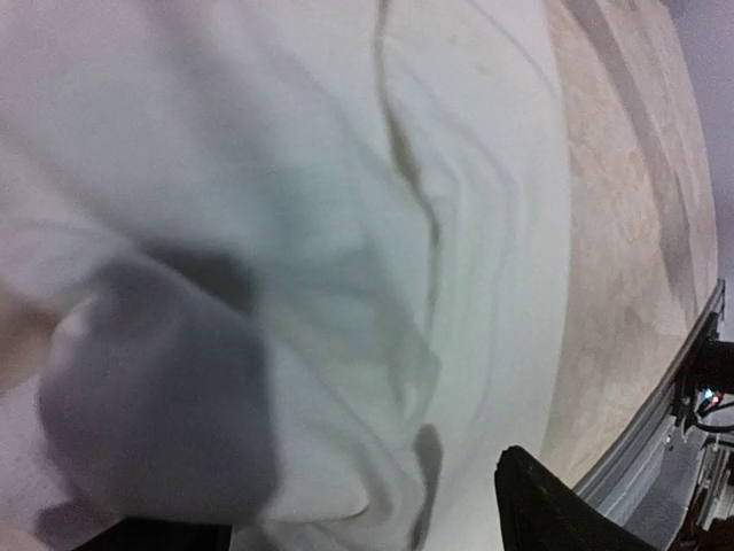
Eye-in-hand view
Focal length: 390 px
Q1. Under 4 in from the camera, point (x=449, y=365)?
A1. No.

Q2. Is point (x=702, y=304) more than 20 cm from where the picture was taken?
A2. Yes.

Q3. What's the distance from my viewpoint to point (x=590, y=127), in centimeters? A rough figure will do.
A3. 19 cm.

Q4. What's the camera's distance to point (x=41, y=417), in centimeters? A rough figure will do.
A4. 7 cm.

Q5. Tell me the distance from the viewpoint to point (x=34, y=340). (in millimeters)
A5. 74 mm.

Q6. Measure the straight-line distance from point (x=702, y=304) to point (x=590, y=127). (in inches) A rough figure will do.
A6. 13 in.

